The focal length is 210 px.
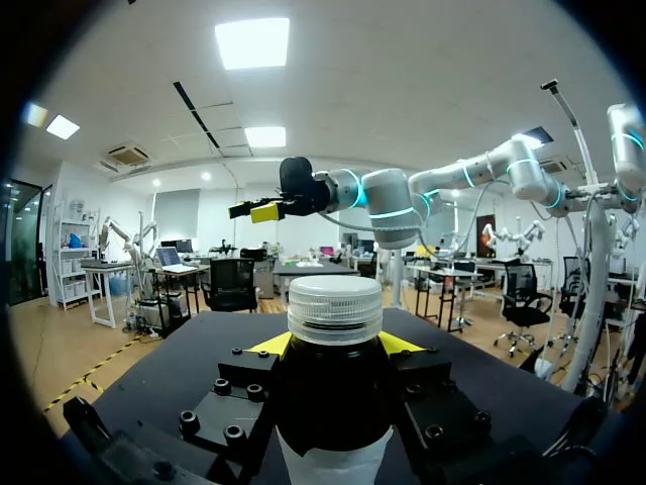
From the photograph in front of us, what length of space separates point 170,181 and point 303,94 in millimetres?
2338

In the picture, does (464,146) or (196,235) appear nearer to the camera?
(464,146)

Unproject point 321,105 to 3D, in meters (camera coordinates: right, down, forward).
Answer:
(-0.071, -1.184, 1.472)

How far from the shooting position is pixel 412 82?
1.114 meters

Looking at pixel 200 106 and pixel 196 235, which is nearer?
pixel 200 106

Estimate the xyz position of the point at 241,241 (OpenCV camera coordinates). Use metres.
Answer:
(-1.236, -0.108, 2.823)

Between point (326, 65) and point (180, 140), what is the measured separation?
1.684 meters

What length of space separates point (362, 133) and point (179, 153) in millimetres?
2092

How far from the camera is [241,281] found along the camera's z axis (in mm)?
1662

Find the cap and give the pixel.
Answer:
(333, 308)

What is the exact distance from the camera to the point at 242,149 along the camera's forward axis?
2042 millimetres

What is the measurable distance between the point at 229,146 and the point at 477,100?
2460 millimetres

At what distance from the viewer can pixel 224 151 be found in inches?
79.88

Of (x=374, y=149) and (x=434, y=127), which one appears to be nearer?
(x=434, y=127)

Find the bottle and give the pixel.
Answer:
(333, 405)

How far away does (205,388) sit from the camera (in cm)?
25.6

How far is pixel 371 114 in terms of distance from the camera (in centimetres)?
157.5

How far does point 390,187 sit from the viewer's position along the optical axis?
0.376m

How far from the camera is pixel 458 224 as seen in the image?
3.940 m
